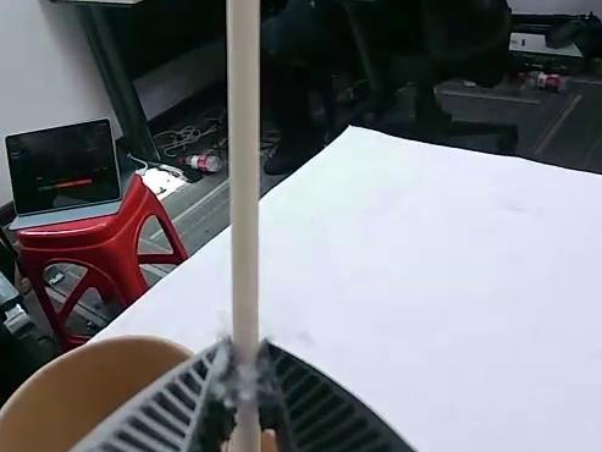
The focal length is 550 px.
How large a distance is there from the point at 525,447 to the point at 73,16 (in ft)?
6.64

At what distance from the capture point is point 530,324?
374 millimetres

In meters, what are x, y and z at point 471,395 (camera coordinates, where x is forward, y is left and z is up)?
(0.338, -0.102, -0.101)

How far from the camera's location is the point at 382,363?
364 mm

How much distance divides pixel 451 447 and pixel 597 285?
0.17 meters

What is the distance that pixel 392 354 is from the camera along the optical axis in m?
0.37

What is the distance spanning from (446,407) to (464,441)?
0.02 metres

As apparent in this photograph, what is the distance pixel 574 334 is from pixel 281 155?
5.025 ft

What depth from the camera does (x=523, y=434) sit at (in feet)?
1.04

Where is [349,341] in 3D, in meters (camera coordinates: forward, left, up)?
(0.381, -0.033, -0.079)

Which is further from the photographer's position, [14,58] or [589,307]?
[14,58]

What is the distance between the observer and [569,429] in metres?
0.32

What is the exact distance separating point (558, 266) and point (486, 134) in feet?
4.68

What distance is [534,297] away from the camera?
15.38 inches

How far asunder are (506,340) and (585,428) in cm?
6.6

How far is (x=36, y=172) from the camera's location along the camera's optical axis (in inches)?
42.21

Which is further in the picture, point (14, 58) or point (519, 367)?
point (14, 58)

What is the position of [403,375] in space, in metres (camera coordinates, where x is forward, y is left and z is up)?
(0.354, -0.065, -0.095)

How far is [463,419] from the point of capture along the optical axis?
327 mm

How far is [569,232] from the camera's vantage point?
1.424 feet
